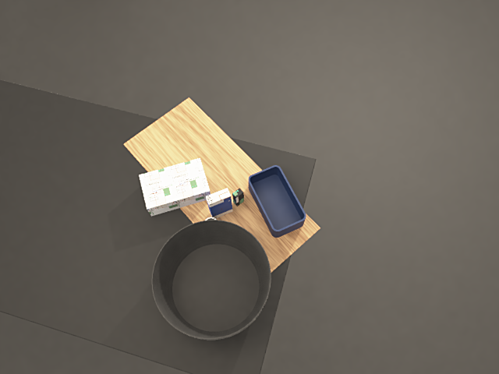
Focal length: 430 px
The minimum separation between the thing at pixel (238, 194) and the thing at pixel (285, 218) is 1 in.
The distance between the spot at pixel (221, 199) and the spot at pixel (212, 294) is 9 in.
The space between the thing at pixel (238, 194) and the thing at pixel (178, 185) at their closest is 2 in.
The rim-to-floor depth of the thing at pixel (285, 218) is 2 in.
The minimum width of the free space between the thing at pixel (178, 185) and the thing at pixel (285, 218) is 4 in.
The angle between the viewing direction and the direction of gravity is 24°.
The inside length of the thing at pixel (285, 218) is 6 in.
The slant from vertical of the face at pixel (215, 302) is 90°.
